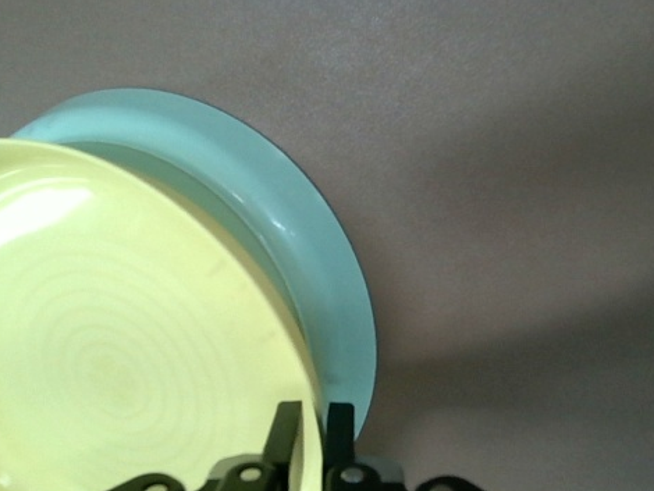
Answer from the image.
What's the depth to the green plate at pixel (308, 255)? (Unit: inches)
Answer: Approx. 7.1 inches.
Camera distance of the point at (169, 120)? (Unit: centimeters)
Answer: Approx. 19.0 centimeters.
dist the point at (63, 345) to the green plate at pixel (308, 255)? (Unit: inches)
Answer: Approx. 4.2 inches.
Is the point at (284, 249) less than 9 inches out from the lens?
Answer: Yep.
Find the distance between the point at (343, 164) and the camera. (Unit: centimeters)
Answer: Approx. 17.1 centimeters.
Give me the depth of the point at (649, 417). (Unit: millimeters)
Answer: Approx. 160 millimeters.
